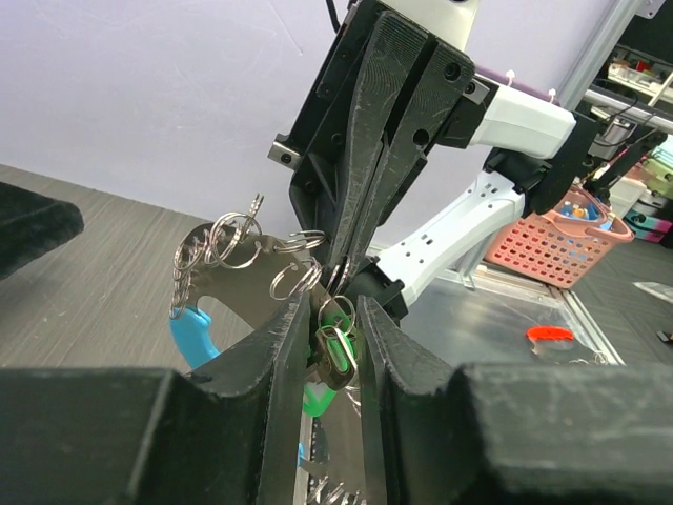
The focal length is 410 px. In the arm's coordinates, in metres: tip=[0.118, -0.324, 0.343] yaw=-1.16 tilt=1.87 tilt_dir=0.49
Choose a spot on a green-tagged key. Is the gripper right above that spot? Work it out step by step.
Green-tagged key: at (334, 352)
Spot straight below the gripper: (315, 345)
Gap right in the image ≈ 0.009 m
Gap up in the image ≈ 0.003 m
Image right, in the arm's axes = (cos(yaw), sin(yaw)) = (cos(-1.16), sin(-1.16)) = (0.399, -0.917)
Image up, in the arm's axes = (-sin(yaw), cos(yaw)) = (0.917, 0.399)
Move = gap right × image right + gap up × image up = 0.009 × (0.399, -0.917) + 0.003 × (0.917, 0.399) = (0.006, -0.007) m
New position = tip + move = (0.118, -0.324) + (0.006, -0.007) = (0.124, -0.331) m
Distance to move = √(0.006² + (-0.007)²) = 0.009 m
Lined up (within 0.02 m)? 0.009 < 0.02, so yes
